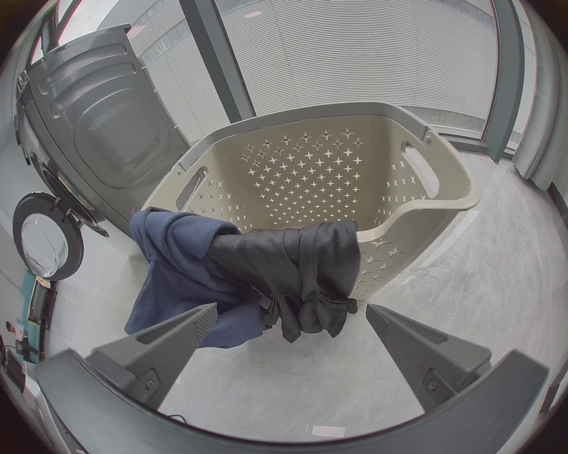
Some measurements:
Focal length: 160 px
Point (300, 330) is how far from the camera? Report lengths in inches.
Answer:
9.9 inches
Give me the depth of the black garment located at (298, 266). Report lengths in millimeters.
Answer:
136 millimeters
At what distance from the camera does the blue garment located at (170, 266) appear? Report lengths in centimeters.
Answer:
15.1 centimeters
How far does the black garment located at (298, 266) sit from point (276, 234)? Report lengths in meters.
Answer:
0.033 meters
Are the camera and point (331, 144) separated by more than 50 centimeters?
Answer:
No
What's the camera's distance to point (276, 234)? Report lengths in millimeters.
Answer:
135 millimeters
